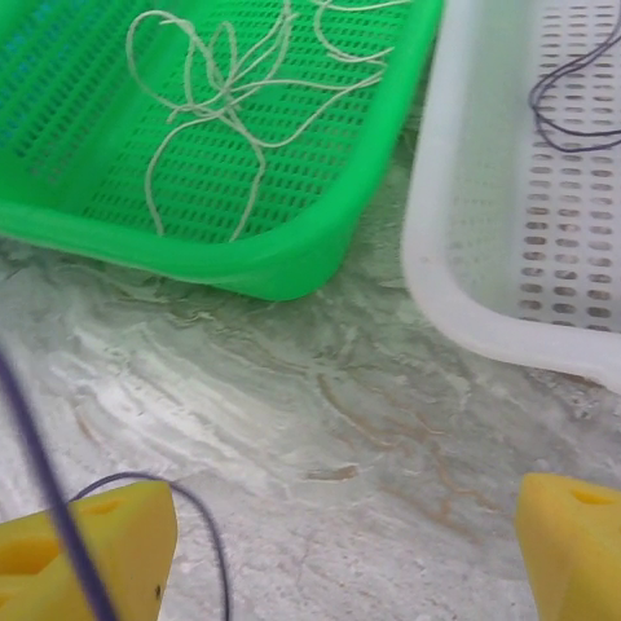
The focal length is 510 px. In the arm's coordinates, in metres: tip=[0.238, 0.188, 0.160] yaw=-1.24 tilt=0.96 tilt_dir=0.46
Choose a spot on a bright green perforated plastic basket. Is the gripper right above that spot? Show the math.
Bright green perforated plastic basket: at (43, 136)
Where the gripper would land: (407, 550)
Offset right in the picture: about -0.208 m
Offset up in the picture: about 0.240 m
Picture right, in the arm's axes = (cos(yaw), sin(yaw)) = (cos(-1.24), sin(-1.24)) = (0.325, -0.946)
Picture up, in the arm's axes = (-sin(yaw), cos(yaw)) = (0.946, 0.325)
Move = offset right * picture right + offset up * picture up = -0.208 * (0.325, -0.946) + 0.240 * (0.946, 0.325) = (0.159, 0.275) m
Goal = tip + move = (0.238, 0.188) + (0.159, 0.275) = (0.397, 0.463) m
Distance to move = sqrt(0.159^2 + 0.275^2) = 0.318 m
Lined up (within 0.02 m)? 0.318 >= 0.02, so no
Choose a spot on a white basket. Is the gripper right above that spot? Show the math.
White basket: at (617, 246)
Where the gripper would land: (407, 550)
Offset right in the picture: about 0.118 m
Offset up in the picture: about 0.137 m
Picture right, in the arm's axes = (cos(yaw), sin(yaw)) = (cos(-1.24), sin(-1.24)) = (0.325, -0.946)
Picture up, in the arm's axes = (-sin(yaw), cos(yaw)) = (0.946, 0.325)
Move = offset right * picture right + offset up * picture up = 0.118 * (0.325, -0.946) + 0.137 * (0.946, 0.325) = (0.168, -0.067) m
Goal = tip + move = (0.238, 0.188) + (0.168, -0.067) = (0.406, 0.121) m
Distance to move = sqrt(0.168^2 + (-0.067)^2) = 0.181 m
Lined up (within 0.02 m)? 0.181 >= 0.02, so no
